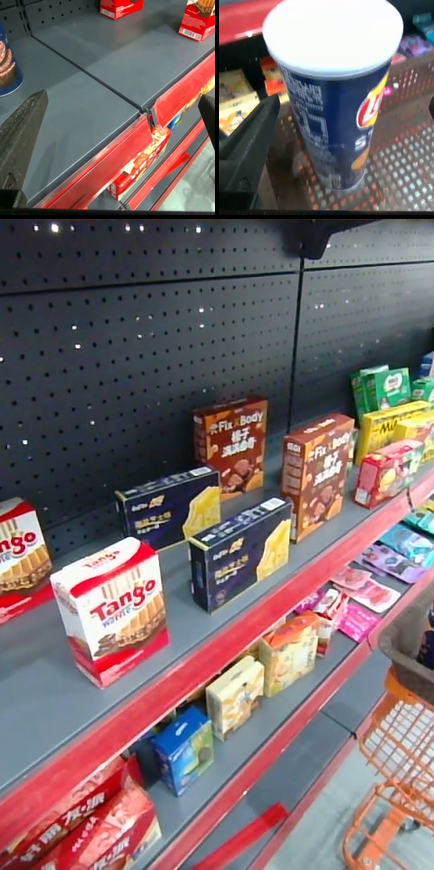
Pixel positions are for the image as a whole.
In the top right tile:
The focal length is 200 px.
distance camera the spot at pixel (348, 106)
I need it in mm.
about 105 millimeters
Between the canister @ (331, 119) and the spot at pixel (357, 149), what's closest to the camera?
the canister @ (331, 119)
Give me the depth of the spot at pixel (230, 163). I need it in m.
about 0.073 meters
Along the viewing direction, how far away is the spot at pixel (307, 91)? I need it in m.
about 0.097 meters
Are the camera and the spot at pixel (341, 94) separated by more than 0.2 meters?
no
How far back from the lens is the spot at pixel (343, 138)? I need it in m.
about 0.134 meters
